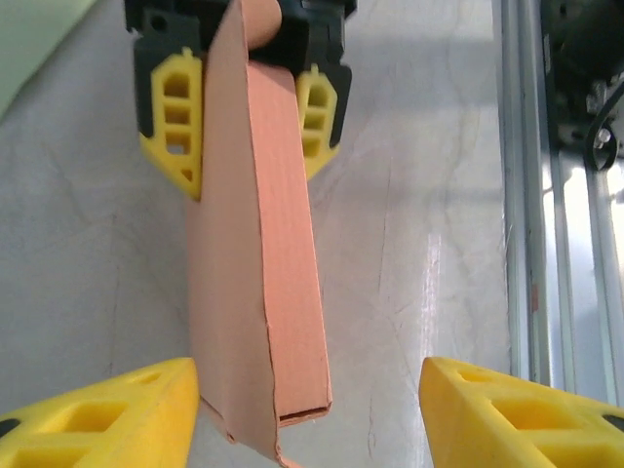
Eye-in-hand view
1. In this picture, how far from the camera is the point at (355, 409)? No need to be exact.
23cm.
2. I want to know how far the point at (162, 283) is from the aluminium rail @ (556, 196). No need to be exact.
30cm.
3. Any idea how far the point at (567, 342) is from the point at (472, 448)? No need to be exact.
25cm.
